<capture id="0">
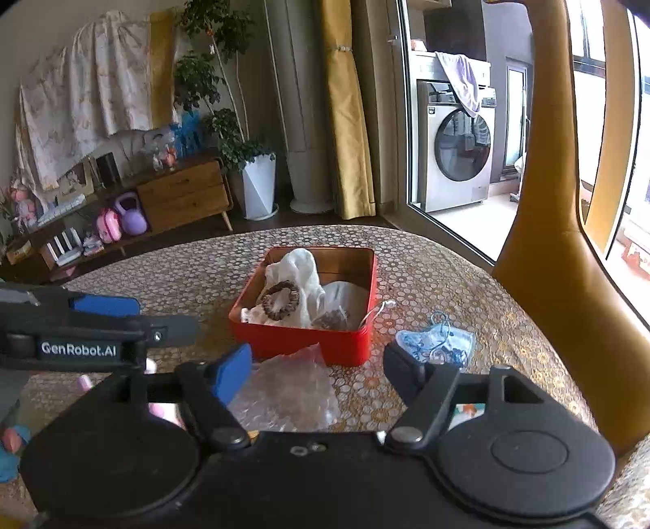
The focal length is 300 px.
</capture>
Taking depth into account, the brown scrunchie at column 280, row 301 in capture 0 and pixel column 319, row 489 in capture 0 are 38 centimeters apart.
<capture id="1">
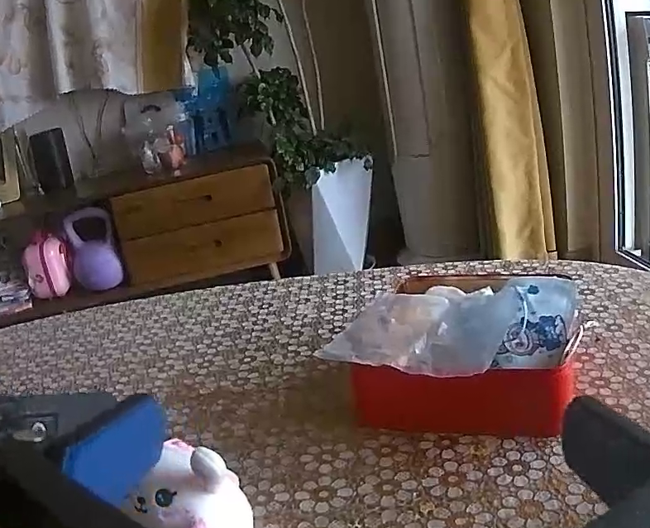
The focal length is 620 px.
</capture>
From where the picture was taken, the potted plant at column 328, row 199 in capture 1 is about 187 centimeters away.
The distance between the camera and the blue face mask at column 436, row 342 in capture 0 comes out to 36 centimeters.
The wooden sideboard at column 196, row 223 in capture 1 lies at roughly 183 centimeters from the camera.
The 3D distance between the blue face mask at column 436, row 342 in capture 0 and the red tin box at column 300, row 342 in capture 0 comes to 17 centimeters.
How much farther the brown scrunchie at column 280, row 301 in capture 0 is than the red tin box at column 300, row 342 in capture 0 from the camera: 6 centimeters.
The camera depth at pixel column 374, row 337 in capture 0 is 40 centimeters.
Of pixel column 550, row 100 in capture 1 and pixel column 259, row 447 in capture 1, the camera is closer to pixel column 259, row 447 in capture 1.
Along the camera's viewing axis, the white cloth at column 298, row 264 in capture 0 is 44 centimeters out.
